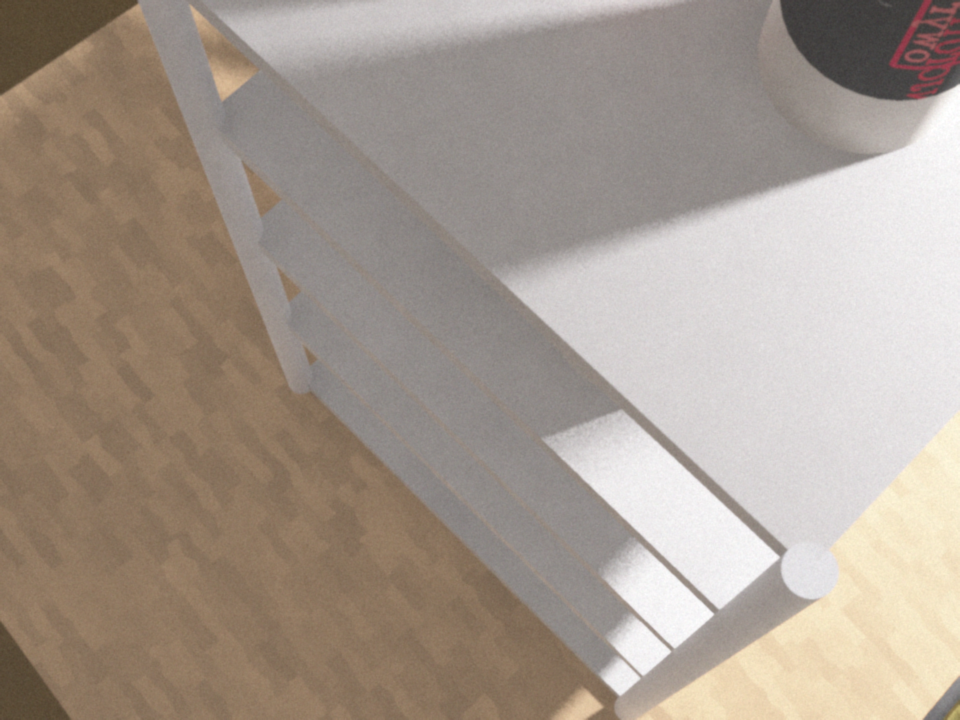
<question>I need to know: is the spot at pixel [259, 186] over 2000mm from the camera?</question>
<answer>No.</answer>
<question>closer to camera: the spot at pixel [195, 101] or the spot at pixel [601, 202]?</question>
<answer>The spot at pixel [601, 202].</answer>
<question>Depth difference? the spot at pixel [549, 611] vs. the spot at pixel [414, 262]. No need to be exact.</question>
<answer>355mm.</answer>
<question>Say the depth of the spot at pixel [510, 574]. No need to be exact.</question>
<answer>1015mm.</answer>
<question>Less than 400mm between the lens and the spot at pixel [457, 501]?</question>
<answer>No.</answer>
